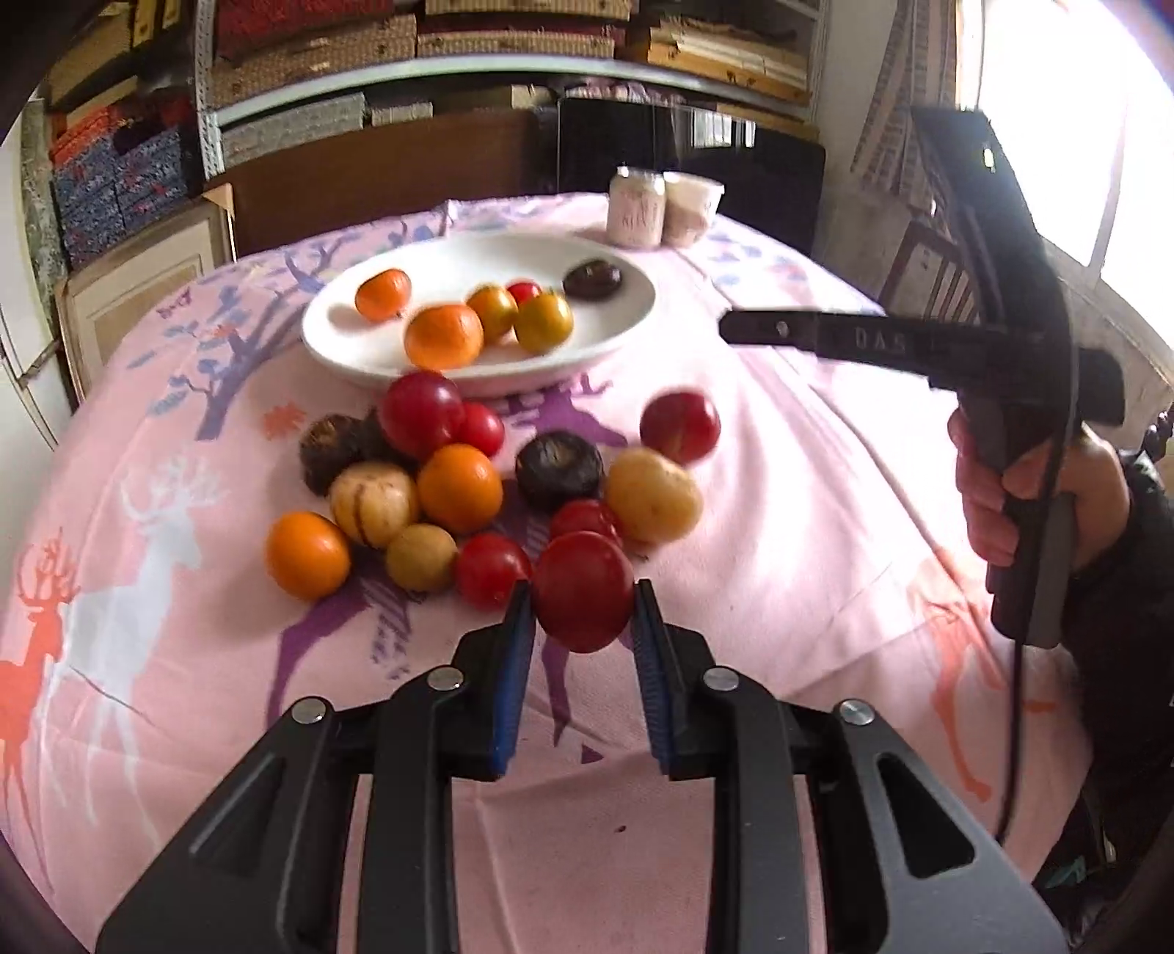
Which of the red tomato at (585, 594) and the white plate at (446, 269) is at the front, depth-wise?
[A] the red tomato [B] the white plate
A
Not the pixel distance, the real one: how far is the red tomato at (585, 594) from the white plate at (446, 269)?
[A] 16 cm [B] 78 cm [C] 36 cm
C
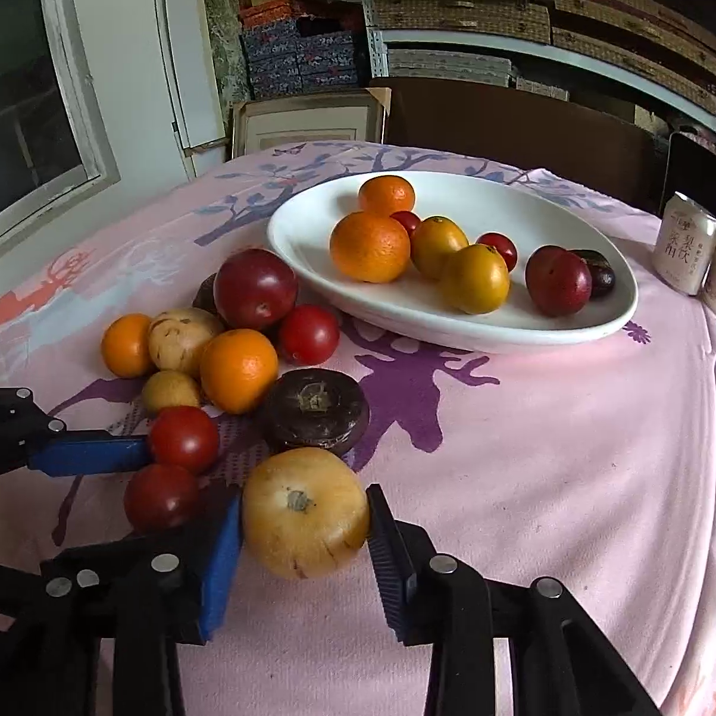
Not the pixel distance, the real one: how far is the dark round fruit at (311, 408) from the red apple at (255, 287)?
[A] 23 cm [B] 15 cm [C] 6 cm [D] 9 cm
C
